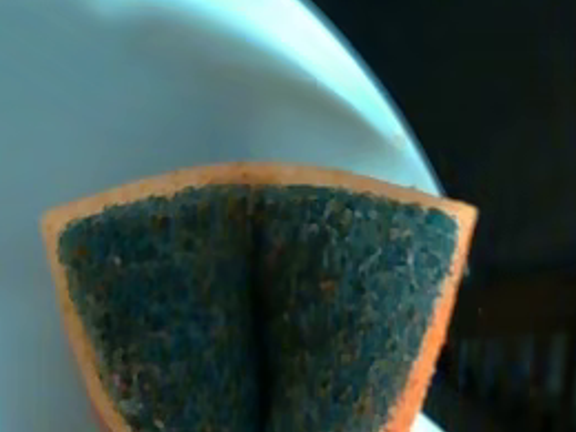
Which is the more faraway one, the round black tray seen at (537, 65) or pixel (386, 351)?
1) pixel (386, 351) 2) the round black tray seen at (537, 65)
2
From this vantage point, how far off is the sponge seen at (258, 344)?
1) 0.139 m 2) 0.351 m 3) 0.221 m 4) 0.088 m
4
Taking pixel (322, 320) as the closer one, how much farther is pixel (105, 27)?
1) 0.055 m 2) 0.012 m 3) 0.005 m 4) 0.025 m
4
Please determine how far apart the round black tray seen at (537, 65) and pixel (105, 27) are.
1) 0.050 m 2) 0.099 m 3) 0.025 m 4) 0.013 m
2
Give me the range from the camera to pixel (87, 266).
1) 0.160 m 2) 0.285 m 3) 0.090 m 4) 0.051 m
3
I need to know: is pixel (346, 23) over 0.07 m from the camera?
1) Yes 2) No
1
